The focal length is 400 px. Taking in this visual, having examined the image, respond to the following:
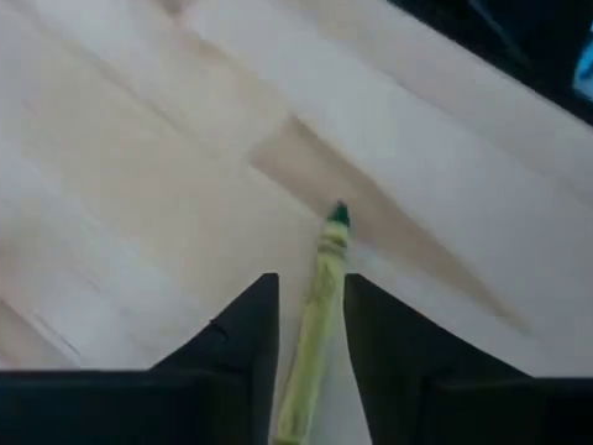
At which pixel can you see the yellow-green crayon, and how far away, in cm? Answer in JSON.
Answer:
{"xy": [313, 324], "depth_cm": 11.4}

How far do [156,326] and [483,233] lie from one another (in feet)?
0.392

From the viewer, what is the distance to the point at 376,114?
0.170m

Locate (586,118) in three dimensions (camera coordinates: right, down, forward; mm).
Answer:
(142, -51, 201)

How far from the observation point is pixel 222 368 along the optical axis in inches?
2.31

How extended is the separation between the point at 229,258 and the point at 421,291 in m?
0.064

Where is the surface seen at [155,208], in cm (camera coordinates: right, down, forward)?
(-4.6, -0.5, 12.7)

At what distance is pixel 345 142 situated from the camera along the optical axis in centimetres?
15.8

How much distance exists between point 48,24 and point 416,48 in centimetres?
16.4

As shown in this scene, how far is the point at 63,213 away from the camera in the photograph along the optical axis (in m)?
0.120

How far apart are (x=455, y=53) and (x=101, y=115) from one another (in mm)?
168

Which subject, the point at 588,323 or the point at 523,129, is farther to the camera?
the point at 523,129

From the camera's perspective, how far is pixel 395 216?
0.146 m

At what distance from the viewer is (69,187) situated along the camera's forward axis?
125 millimetres

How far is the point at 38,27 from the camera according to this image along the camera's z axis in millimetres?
154

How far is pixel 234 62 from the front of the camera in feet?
0.548

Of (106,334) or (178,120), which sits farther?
(178,120)
